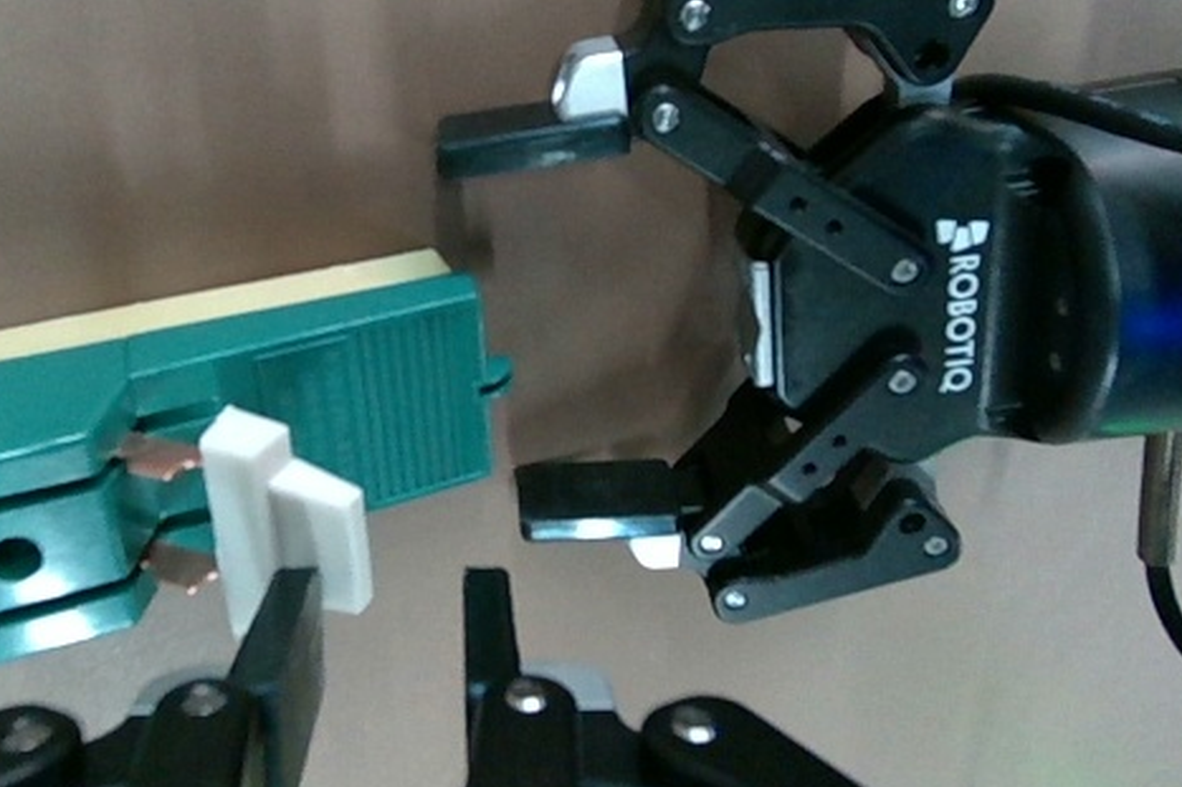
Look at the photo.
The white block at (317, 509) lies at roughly 15 centimeters from the camera.
